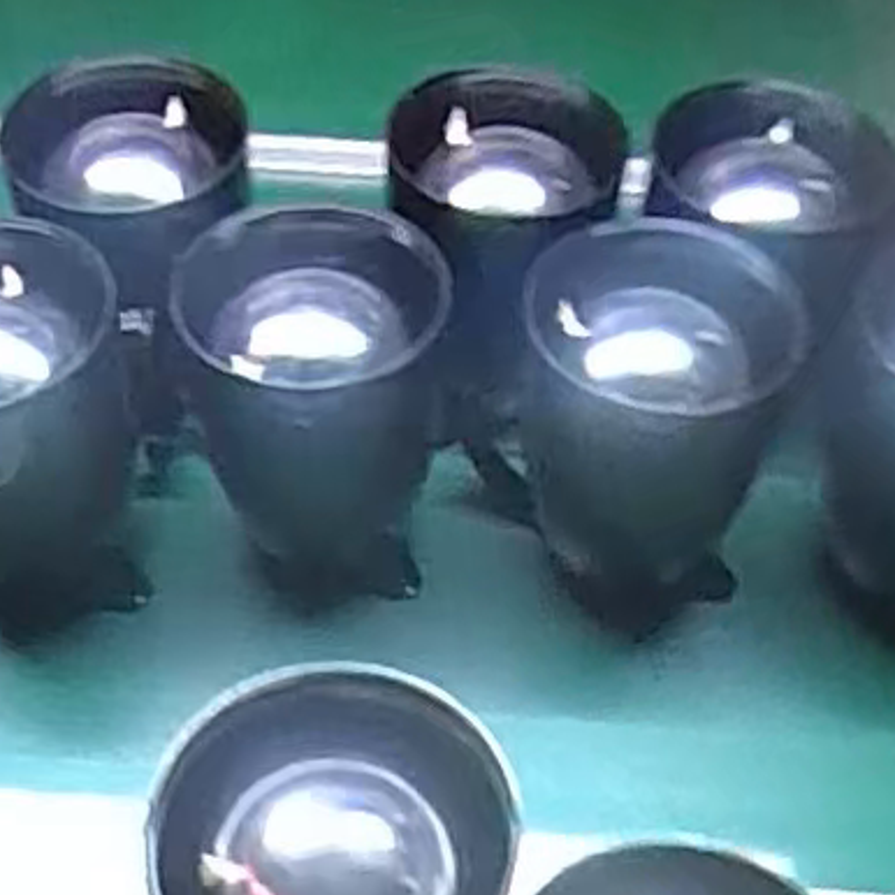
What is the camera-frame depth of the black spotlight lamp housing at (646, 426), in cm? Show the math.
Edge pixels: (652, 217), (652, 633)
Physical size across the line of sight ≈ 22.1 cm
Size in the image = 633 - 217 = 416 px
Focal length ≈ 1420 px
Depth = focal length × physical size / size in the image = 1420 × 22.1 / 416 = 75.4 cm
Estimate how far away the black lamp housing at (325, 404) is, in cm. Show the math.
Edge pixels: (312, 206), (314, 605)
Physical size across the line of sight ≈ 20.9 cm
Size in the image = √((314 - 312)² + (605 - 206)²) = 399 px
Depth = focal length × physical size / size in the image = 1420 × 20.9 / 399 = 74.4 cm
